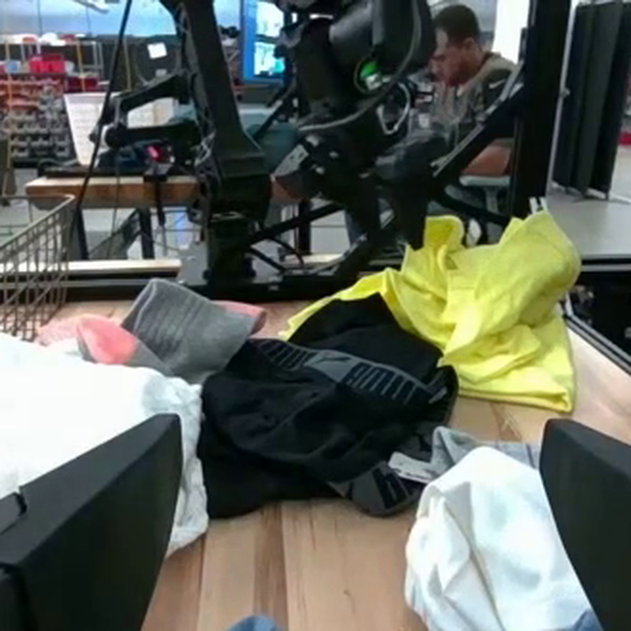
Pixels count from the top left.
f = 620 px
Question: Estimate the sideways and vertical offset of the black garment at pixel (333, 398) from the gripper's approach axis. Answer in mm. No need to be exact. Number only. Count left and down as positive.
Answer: [-5, +123]

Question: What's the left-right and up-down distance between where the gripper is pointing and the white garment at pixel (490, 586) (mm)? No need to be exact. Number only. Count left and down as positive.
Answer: [-68, +133]

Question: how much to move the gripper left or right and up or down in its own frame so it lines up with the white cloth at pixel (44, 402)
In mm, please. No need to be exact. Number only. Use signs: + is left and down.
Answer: [+167, +97]

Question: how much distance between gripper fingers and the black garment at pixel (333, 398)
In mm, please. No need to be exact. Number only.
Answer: 321

